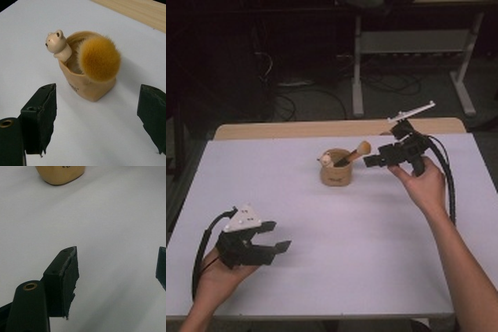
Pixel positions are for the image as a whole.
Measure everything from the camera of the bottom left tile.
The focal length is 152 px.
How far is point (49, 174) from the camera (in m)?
0.244
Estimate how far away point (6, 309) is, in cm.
6.4
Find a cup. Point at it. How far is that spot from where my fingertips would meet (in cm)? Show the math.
Where the fingertips would meet: pixel (117, 258), depth: about 11.4 cm
Cup: pixel (61, 174), depth: about 24.4 cm
Ahead = object depth - fingertip depth = 24.4 - 11.4 = 13.0 cm
Right of the fingertips: about -8.0 cm
Down from the fingertips: about -12.8 cm
Total distance = sqrt(ahead^2 + right^2 + down^2) = sqrt(13.0^2 + (-8.0)^2 + (-12.8)^2) = 19.9 cm
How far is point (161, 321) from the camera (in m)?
0.151
